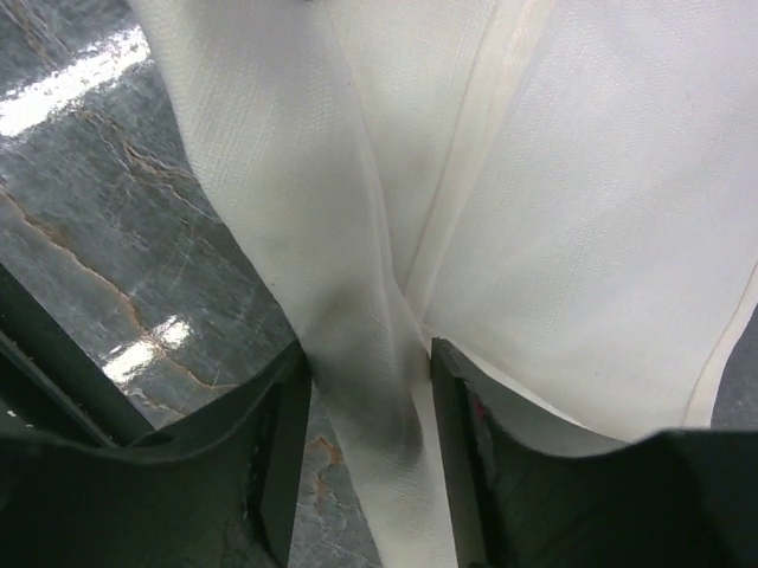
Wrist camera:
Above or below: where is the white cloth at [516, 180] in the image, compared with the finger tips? above
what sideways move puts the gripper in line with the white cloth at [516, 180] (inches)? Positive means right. 2.0
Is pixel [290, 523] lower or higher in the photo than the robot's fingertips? lower
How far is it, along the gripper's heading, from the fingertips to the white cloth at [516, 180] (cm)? 4.8
